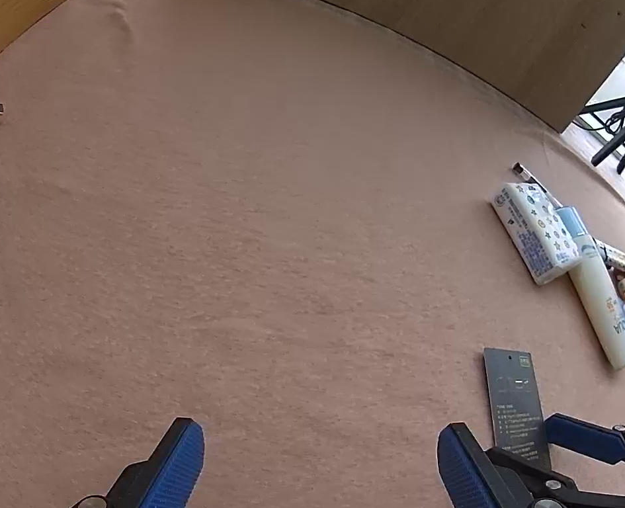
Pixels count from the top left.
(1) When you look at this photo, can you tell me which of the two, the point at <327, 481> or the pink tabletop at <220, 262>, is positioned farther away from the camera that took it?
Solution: the pink tabletop at <220, 262>
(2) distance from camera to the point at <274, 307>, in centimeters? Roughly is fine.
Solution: 17 centimeters
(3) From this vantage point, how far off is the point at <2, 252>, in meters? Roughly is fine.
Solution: 0.14 meters
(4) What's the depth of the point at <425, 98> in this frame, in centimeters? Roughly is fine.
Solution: 34 centimeters
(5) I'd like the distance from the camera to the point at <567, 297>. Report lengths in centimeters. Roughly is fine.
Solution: 28 centimeters
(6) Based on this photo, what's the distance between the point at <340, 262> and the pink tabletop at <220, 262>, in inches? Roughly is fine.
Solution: 2 inches
